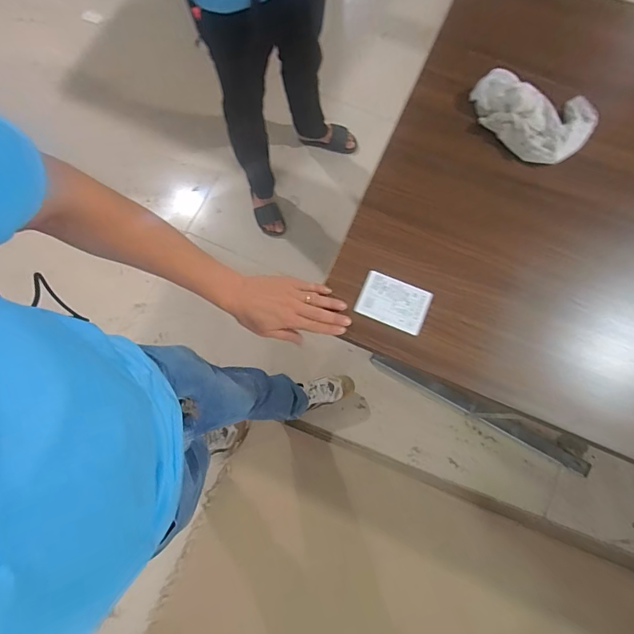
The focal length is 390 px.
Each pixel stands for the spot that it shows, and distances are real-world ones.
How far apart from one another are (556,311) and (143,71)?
6.237ft

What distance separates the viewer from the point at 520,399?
23.05 inches

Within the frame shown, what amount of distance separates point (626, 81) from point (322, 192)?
102.8cm

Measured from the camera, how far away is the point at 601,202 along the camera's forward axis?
2.146 ft

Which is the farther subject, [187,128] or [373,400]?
[187,128]

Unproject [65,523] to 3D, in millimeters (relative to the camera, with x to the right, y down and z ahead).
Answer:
(-171, 140, 263)

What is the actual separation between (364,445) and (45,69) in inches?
84.04

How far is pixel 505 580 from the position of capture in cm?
111.4

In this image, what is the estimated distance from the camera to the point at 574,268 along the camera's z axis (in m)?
0.628

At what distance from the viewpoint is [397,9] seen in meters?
1.726

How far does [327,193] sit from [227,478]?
1.135m

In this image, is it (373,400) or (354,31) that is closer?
(373,400)

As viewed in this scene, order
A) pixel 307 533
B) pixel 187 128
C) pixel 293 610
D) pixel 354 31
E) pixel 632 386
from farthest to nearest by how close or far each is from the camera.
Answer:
pixel 354 31, pixel 187 128, pixel 307 533, pixel 293 610, pixel 632 386

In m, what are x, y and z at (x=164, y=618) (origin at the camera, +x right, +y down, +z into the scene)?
(-0.466, 0.924, 1.184)

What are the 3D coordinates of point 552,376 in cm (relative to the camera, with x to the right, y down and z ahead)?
(35.8, 9.0, 59.0)

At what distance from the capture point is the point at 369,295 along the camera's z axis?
626 millimetres

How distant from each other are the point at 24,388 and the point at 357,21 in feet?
7.071

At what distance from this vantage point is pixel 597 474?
1.291 meters

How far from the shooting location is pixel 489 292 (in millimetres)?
623

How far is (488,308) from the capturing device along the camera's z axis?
62.0cm

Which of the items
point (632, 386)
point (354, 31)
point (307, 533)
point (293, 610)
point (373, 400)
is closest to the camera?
point (632, 386)

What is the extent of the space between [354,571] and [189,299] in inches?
41.63

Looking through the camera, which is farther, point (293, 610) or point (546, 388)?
point (293, 610)
